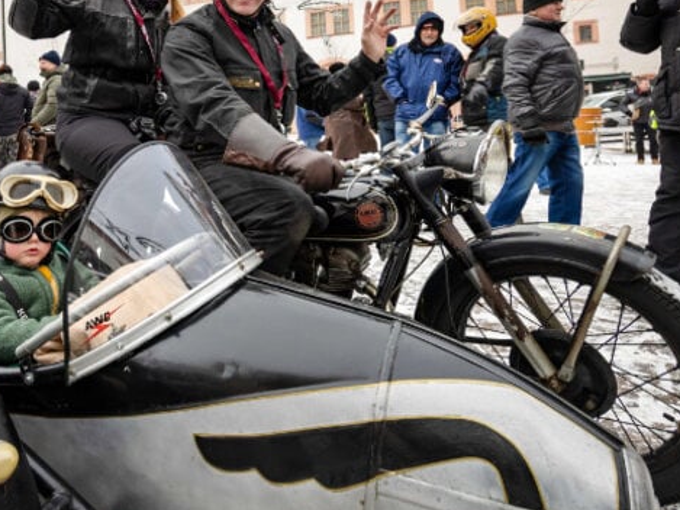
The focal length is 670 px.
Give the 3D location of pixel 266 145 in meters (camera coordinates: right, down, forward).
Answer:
(-0.20, -0.29, 1.77)

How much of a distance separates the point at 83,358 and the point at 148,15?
2.02 m

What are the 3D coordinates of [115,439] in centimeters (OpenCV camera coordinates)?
(-41, 34, 117)

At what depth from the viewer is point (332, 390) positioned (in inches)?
42.1

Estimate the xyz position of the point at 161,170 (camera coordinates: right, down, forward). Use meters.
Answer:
(-0.39, -0.18, 1.40)

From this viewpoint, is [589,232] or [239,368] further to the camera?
[589,232]

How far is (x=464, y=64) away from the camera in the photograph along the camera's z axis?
6.90 metres

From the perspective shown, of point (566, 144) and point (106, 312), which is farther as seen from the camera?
point (566, 144)

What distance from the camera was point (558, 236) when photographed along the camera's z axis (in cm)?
191

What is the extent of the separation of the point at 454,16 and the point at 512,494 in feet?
116

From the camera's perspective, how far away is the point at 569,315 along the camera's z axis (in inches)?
88.6

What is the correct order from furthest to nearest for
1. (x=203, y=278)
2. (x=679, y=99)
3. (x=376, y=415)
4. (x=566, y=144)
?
1. (x=566, y=144)
2. (x=679, y=99)
3. (x=203, y=278)
4. (x=376, y=415)

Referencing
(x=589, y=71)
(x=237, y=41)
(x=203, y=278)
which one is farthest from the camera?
(x=589, y=71)

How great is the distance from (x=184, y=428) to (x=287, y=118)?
180 centimetres

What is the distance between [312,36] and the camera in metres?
36.1

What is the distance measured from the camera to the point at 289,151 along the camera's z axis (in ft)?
5.74

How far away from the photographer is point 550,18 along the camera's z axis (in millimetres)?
4976

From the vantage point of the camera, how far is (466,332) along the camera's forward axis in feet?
7.33

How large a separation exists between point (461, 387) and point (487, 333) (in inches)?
48.6

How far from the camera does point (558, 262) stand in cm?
190

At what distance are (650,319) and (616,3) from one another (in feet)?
111

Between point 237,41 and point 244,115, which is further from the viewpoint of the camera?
point 237,41

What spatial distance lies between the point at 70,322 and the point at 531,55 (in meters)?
4.40
